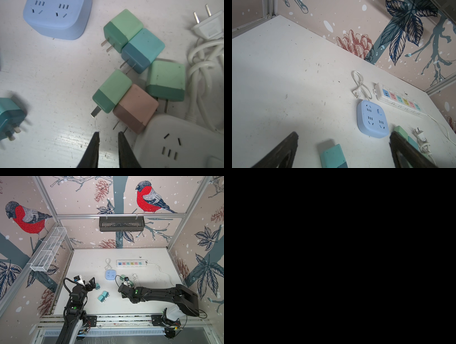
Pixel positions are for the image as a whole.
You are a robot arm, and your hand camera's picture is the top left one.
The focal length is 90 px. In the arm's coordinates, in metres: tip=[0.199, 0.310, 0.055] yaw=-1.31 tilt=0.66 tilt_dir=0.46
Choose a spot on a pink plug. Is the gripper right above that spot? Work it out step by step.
Pink plug: pixel (136, 107)
Where the gripper would land: (112, 125)
Error right in the image ≈ 0.030 m
Error up in the image ≈ 0.025 m
Image right, in the arm's axes = (cos(yaw), sin(yaw)) = (cos(-1.31), sin(-1.31)) = (0.258, -0.966)
Image up, in the arm's axes = (-sin(yaw), cos(yaw)) = (0.966, 0.258)
Move = error right × image right + error up × image up = 0.030 × (0.258, -0.966) + 0.025 × (0.966, 0.258) = (0.032, -0.023) m
Target = tip + move = (0.199, 0.310) + (0.032, -0.023) = (0.231, 0.287) m
Length of the move = √(0.032² + (-0.023)²) = 0.039 m
Lined up (within 0.02 m)? 0.039 ≥ 0.02, so no
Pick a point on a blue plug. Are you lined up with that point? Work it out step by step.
Blue plug: pixel (142, 49)
Where the gripper would land: (112, 125)
Error right in the image ≈ 0.043 m
Error up in the image ≈ 0.095 m
Image right, in the arm's axes = (cos(yaw), sin(yaw)) = (cos(-1.31), sin(-1.31)) = (0.258, -0.966)
Image up, in the arm's axes = (-sin(yaw), cos(yaw)) = (0.966, 0.258)
Move = error right × image right + error up × image up = 0.043 × (0.258, -0.966) + 0.095 × (0.966, 0.258) = (0.103, -0.017) m
Target = tip + move = (0.199, 0.310) + (0.103, -0.017) = (0.302, 0.293) m
Length of the move = √(0.103² + (-0.017)²) = 0.104 m
Lined up (within 0.02 m)? 0.104 ≥ 0.02, so no
